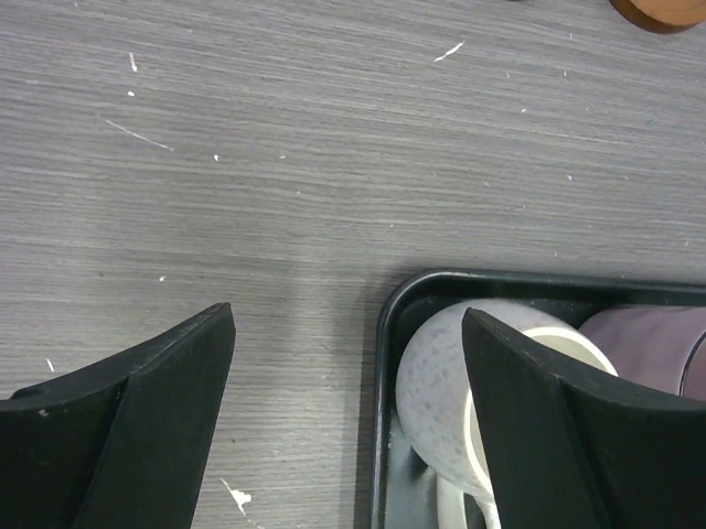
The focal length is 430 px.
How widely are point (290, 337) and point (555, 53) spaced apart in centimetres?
25.4

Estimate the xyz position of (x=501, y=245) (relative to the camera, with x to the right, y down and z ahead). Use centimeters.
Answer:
(9.3, -1.3, 27.2)

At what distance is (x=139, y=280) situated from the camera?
0.23m

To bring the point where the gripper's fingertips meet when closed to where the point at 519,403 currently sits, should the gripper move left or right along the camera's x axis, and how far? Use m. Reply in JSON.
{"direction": "right", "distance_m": 0.040}

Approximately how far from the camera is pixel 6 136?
218 millimetres

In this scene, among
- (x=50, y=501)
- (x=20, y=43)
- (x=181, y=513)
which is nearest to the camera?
(x=50, y=501)

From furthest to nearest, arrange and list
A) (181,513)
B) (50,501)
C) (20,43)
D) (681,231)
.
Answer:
(681,231), (20,43), (181,513), (50,501)

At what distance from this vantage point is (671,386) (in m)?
0.20

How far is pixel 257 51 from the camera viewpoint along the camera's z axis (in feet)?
0.81

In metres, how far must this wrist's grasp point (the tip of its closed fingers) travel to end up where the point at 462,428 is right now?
0.07

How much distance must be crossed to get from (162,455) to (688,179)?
1.202 feet

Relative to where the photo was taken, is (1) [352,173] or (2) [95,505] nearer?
(2) [95,505]

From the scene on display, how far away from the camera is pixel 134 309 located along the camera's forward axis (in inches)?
8.94

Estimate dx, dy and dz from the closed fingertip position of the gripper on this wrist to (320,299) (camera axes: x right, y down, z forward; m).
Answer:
(-0.017, 0.002, 0.098)

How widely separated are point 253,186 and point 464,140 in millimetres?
134

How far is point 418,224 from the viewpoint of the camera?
26.1 centimetres

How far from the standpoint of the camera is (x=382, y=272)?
256mm

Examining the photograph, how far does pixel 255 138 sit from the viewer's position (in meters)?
0.24

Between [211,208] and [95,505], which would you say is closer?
[95,505]

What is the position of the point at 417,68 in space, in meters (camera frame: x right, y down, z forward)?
(0.040, -0.122, 0.265)

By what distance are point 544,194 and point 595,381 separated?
22.3 centimetres

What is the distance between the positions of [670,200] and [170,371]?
0.34 metres

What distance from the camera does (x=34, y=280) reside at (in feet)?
0.71

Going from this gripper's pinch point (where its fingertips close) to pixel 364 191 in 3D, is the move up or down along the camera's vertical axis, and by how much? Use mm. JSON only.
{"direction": "up", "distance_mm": 61}

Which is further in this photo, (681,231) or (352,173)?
(681,231)

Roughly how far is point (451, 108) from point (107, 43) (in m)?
0.20

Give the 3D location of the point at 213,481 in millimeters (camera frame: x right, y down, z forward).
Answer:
(-76, 116, 232)
